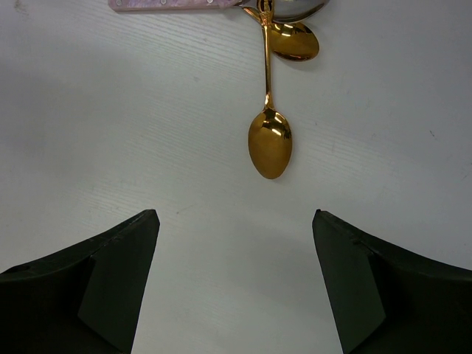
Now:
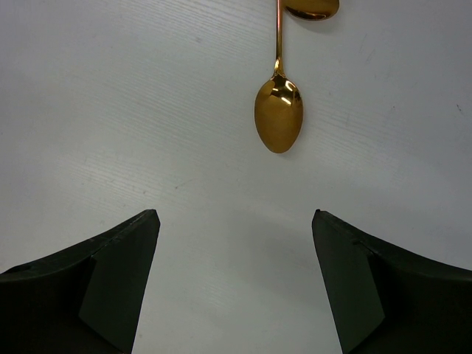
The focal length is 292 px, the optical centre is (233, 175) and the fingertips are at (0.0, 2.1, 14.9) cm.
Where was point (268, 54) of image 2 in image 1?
[259, 90]
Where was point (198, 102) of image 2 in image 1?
[196, 134]
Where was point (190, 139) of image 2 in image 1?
[190, 167]
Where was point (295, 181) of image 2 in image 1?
[287, 204]
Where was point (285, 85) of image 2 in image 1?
[274, 118]
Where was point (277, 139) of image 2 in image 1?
[269, 166]
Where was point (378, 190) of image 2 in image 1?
[365, 209]
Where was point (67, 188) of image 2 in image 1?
[75, 216]
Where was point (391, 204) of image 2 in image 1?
[378, 221]
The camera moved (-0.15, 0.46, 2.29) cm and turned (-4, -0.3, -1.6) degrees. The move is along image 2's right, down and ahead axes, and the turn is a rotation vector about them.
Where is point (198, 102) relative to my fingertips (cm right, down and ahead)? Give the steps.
Same point in image 1: (196, 134)
Lens distortion: small
Without the rotation = (196, 134) rotated by (4, 0.3, 1.6) degrees = (199, 112)
Parallax in y = 112 − 102 = 10 px
Pixels from centre = 112 − 175 = -63 px
Depth = (focal length × move down − pixels from centre × move ahead) / parallax = (292 × 0.46 − (-63) × 2.29) / 10 = (134.32 − (-144.27)) / 10 = 278.59 / 10 = 27.9 cm
Right of the camera = (x − centre x) × depth / focal length = (198 − 233) × 27.9 / 292 = -3.3 cm
Down from the camera = (y − centre y) × depth / focal length = (102 − 175) × 27.9 / 292 = -7.0 cm
Offset = (right, down, depth) − fingertips = (-3.3, -7.0, 27.9) − (0.0, 2.1, 14.9) = (-3.3, -9.1, 13.0) cm
If I closed now, would that point be between the fingertips? no
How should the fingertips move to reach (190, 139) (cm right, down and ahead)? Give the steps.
Same point in image 1: (190, 167)
Lens distortion: small
Without the rotation = (190, 167) rotated by (4, 0.3, 1.6) degrees = (192, 145)
Parallax in y = 145 − 139 = 6 px, too small to triangulate
Depth by eye ≈ 28.3 cm
Right of the camera = (x − centre x) × depth / focal length = (190 − 233) × 28.3 / 292 = -4.2 cm
Down from the camera = (y − centre y) × depth / focal length = (139 − 175) × 28.3 / 292 = -3.5 cm
Offset = (right, down, depth) − fingertips = (-4.2, -3.5, 28.3) − (0.0, 2.1, 14.9) = (-4.2, -5.6, 13.4) cm
If I closed now, would that point be between the fingertips? no
